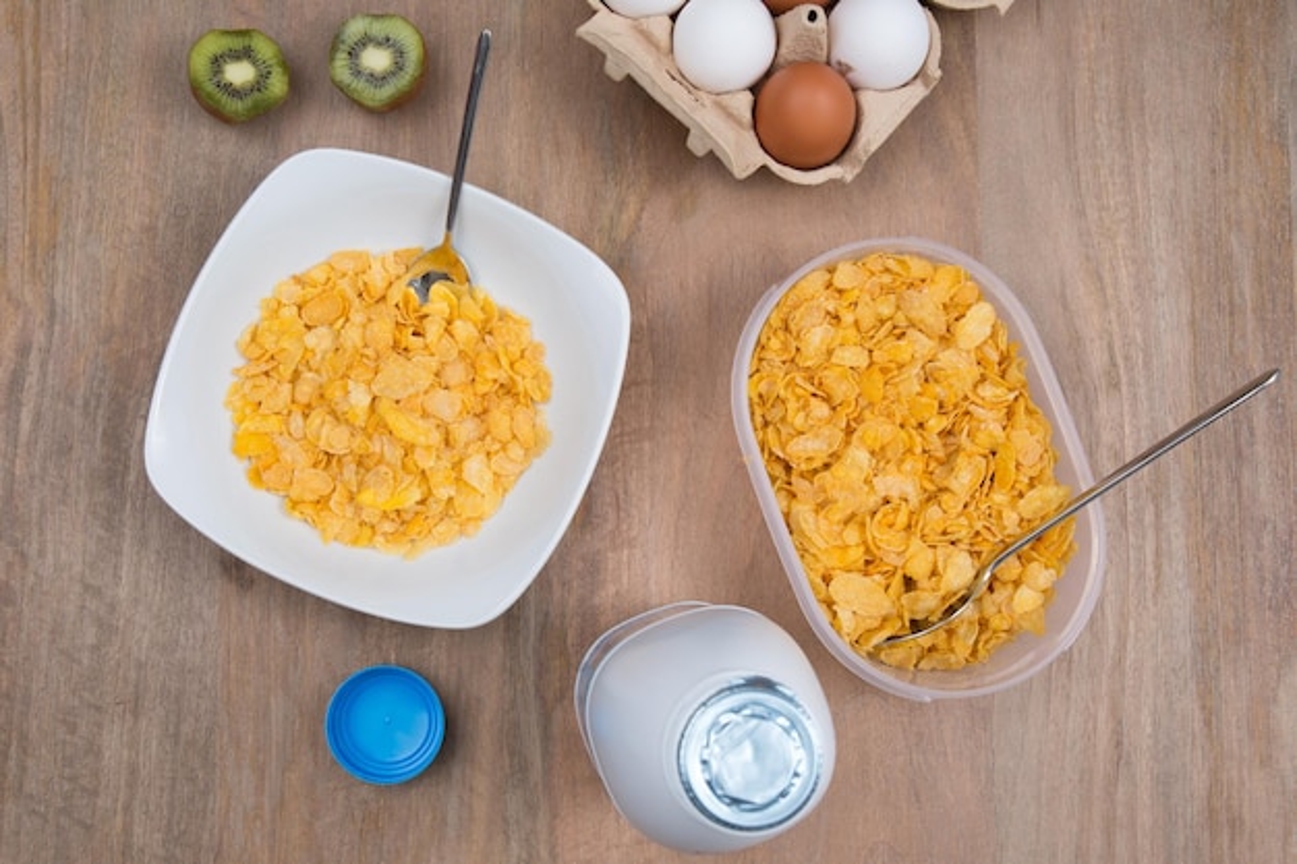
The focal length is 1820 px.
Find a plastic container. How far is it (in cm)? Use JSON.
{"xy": [1068, 473], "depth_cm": 79.2}
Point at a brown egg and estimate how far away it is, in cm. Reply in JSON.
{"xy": [804, 114], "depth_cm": 76.4}
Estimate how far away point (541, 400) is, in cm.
79.2
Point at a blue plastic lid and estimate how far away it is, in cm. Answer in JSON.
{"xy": [384, 724], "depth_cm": 78.2}
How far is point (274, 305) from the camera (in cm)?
77.8
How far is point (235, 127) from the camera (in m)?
0.809
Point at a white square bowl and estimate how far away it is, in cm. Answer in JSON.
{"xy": [386, 220], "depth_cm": 79.2}
